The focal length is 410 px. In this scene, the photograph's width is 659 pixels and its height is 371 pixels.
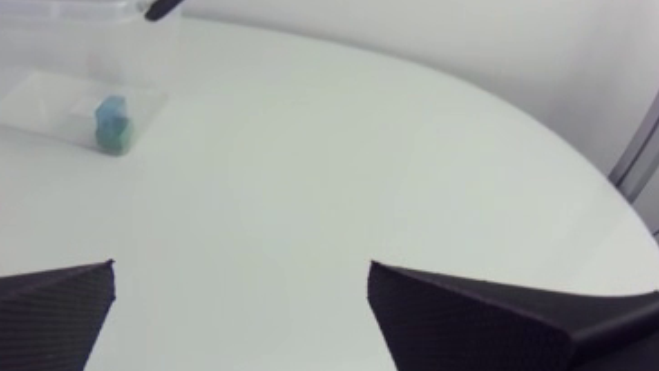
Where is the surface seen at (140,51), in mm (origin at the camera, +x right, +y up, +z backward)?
(-173, 126, -340)

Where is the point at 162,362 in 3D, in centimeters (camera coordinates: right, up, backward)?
(-11.4, -13.0, -25.8)

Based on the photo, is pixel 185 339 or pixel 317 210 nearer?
pixel 185 339

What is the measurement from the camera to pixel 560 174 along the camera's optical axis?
57.1cm

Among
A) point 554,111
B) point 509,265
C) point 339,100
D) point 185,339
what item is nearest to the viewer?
point 185,339

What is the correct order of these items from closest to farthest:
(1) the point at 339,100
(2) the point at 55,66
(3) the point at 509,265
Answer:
(2) the point at 55,66 → (3) the point at 509,265 → (1) the point at 339,100

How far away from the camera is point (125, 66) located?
0.32 m

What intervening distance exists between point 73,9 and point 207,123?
22.5cm

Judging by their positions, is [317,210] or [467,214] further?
[467,214]

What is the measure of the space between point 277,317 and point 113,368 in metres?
0.13

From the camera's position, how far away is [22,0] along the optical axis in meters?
0.25

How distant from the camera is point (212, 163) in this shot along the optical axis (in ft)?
1.38

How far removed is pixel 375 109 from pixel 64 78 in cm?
40.1

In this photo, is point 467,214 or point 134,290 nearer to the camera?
point 134,290

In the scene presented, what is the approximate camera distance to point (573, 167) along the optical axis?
1.962 ft

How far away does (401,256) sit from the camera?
38.8 cm

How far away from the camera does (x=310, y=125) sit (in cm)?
50.6

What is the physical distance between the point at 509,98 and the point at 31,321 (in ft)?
2.84

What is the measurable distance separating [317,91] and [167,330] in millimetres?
395

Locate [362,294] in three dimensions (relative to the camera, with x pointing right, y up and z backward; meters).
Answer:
(0.031, -0.093, -0.348)

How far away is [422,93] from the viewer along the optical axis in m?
0.64

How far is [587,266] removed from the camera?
43.8cm

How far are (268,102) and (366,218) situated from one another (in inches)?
8.42
